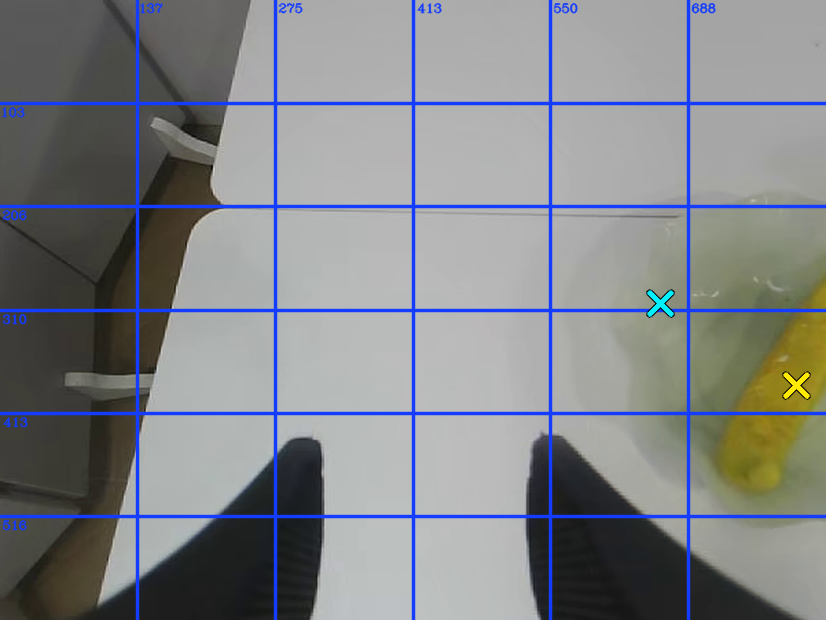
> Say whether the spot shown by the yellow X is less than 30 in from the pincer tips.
yes
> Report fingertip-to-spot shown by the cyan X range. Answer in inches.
The spot shown by the cyan X is 15.6 in away.
